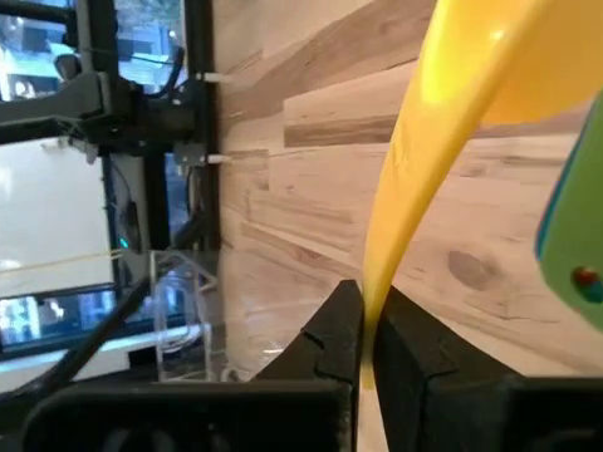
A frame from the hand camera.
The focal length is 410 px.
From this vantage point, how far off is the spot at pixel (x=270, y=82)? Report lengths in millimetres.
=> Approx. 404 mm.
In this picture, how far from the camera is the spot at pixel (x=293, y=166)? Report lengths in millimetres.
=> Approx. 374 mm.
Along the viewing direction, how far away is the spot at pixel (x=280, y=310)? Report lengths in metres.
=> Approx. 0.428 m.
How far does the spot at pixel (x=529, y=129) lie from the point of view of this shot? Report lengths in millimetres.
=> Approx. 168 mm.
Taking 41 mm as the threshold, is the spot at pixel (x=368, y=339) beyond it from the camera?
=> Yes.
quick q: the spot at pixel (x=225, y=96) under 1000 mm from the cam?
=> Yes.
